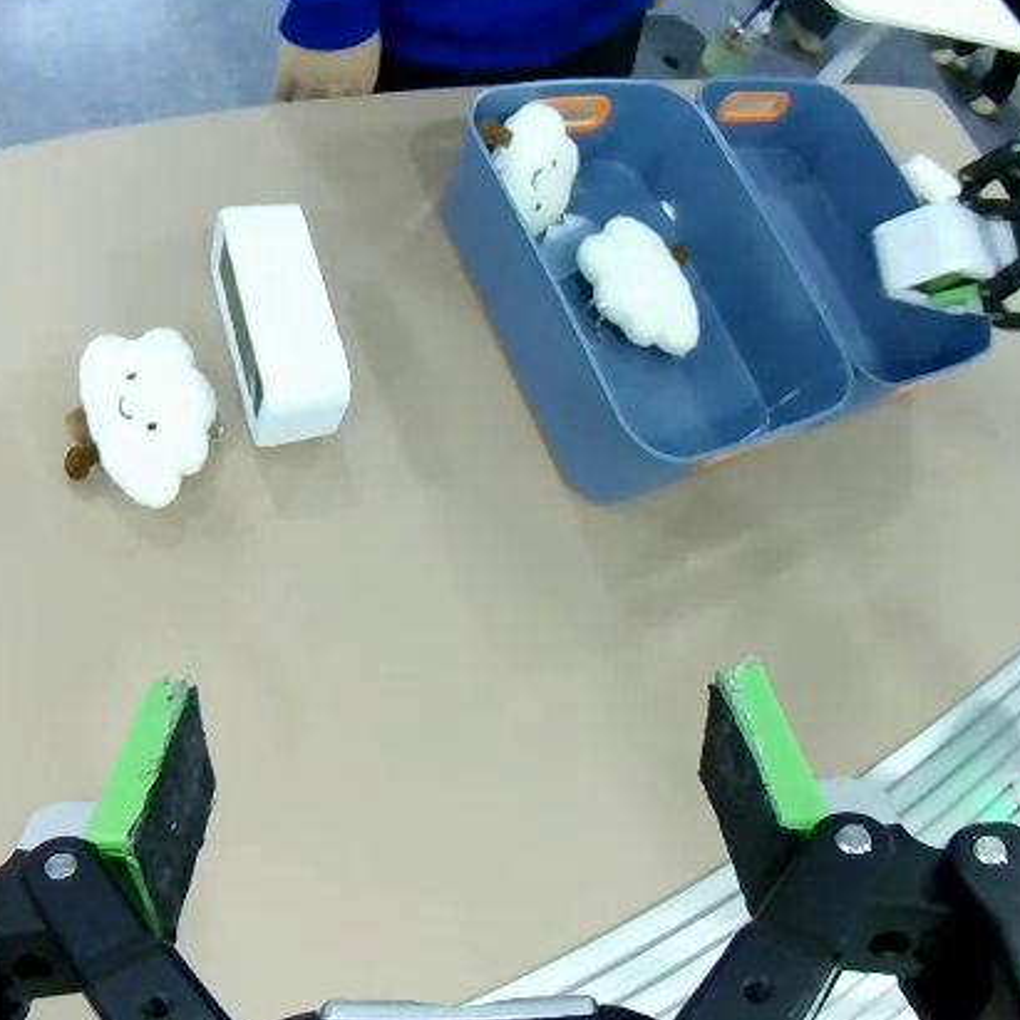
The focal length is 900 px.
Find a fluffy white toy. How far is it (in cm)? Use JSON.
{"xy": [644, 296], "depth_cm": 58.8}
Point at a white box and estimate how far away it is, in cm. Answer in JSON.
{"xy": [291, 363], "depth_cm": 46.5}
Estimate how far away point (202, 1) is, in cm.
180.8
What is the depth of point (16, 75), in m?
1.574
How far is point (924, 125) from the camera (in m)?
0.927
